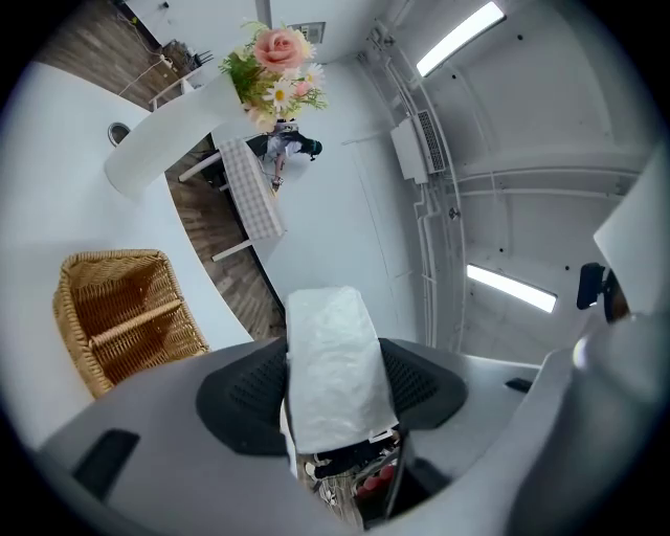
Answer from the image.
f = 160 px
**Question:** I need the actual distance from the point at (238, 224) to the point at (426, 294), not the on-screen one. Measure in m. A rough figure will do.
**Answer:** 3.7 m

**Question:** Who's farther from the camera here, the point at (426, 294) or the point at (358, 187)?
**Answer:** the point at (426, 294)

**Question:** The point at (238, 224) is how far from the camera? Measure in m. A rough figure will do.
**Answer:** 2.3 m

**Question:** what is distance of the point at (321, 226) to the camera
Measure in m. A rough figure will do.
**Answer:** 2.5 m

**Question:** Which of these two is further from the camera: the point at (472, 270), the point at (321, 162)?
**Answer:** the point at (321, 162)

